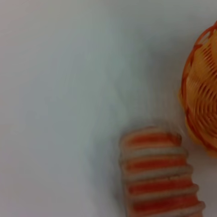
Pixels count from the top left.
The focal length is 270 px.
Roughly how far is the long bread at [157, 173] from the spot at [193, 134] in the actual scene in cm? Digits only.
4.6

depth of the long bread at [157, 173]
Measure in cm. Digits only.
20.8

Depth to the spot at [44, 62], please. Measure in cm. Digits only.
26.9

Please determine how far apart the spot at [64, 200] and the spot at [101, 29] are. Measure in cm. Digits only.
17.6

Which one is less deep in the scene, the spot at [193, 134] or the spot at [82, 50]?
spot at [193, 134]

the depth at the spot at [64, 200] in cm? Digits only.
22.5

